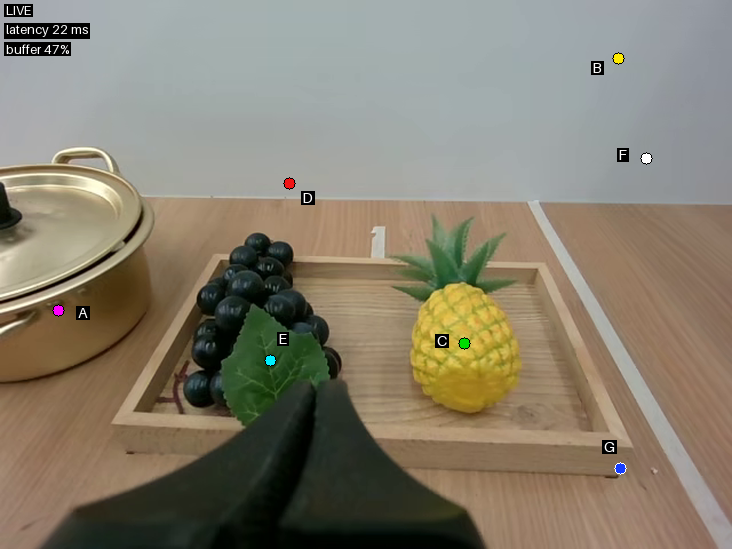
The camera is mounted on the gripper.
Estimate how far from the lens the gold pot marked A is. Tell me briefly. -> About 10.1 in.
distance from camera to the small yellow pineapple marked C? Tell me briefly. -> About 8.5 in.
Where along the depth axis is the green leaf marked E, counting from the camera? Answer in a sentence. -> The green leaf marked E sits about 8.8 in away.
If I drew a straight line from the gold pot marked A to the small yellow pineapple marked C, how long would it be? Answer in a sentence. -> That's roughly 9.1 in.
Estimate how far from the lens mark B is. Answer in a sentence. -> It's about 15.4 in away.
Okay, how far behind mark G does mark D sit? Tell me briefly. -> Approximately 10.2 in.
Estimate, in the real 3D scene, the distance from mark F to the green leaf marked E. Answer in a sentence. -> They're about 17.0 in apart.
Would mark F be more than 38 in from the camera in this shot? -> Nope.
